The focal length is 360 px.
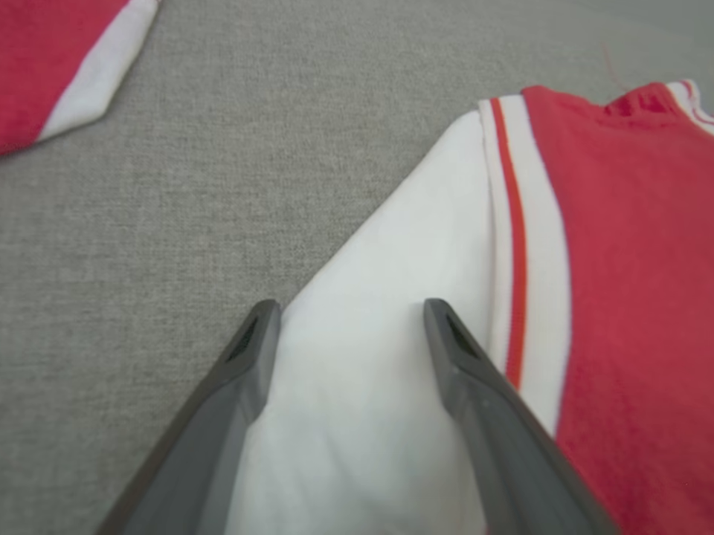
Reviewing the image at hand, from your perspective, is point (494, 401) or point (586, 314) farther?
point (586, 314)

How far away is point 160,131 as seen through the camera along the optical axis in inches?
4.76

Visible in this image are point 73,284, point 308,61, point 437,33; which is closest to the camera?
point 73,284

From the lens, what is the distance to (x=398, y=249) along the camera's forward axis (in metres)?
0.12

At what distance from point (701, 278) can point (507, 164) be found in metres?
0.08

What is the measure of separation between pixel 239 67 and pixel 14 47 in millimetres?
69

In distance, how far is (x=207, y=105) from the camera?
0.13 meters

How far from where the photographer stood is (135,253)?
0.10 meters

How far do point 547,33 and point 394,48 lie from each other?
0.385ft

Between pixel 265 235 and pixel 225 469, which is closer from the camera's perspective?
pixel 225 469

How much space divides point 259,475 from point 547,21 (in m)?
0.30

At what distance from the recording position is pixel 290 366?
0.09 metres

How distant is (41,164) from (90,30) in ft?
0.18

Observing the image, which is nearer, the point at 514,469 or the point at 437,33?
the point at 514,469

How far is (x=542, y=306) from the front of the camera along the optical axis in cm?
11.0

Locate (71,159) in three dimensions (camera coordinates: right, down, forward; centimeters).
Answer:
(-8.6, -3.3, 10.9)

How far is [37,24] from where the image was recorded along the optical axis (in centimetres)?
11.5

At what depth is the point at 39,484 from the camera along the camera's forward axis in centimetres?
7.4

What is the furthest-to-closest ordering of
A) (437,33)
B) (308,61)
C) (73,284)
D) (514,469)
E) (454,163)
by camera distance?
(437,33)
(308,61)
(454,163)
(73,284)
(514,469)

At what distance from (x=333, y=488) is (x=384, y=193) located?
92 mm

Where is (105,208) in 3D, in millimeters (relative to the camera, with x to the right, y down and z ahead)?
(-72, -17, 105)

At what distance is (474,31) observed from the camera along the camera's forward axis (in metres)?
0.20

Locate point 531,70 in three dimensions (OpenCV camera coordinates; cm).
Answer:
(9.2, -10.4, 19.2)
